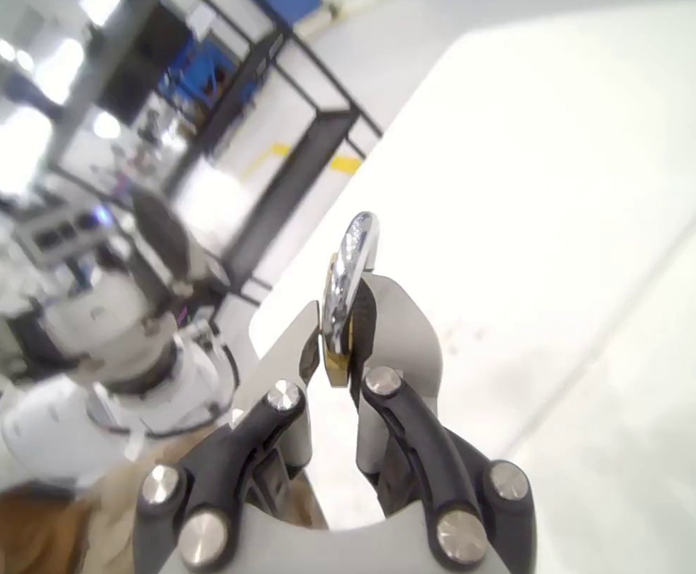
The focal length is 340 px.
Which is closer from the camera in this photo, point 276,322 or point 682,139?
point 682,139

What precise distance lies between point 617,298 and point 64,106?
1491mm

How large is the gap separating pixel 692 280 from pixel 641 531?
6.01 inches

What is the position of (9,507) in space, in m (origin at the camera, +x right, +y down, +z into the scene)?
(-0.902, 0.583, 0.786)

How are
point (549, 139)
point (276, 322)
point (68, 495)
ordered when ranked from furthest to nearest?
point (68, 495) > point (276, 322) > point (549, 139)

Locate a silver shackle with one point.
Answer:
(357, 251)

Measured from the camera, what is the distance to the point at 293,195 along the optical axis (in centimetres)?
123.8

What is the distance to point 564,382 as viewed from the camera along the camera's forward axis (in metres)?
0.230

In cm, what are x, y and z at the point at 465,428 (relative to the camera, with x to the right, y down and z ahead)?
(9.2, 11.2, 26.2)

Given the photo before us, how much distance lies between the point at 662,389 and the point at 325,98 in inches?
114.28

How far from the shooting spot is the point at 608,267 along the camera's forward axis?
0.243 m

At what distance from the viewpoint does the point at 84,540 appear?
74.2 cm

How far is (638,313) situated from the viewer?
21.8cm

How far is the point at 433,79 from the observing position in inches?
20.43

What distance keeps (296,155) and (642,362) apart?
52.79 inches

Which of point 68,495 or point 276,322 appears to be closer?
point 276,322

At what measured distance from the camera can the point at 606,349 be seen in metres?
0.221

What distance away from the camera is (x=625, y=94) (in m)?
0.294
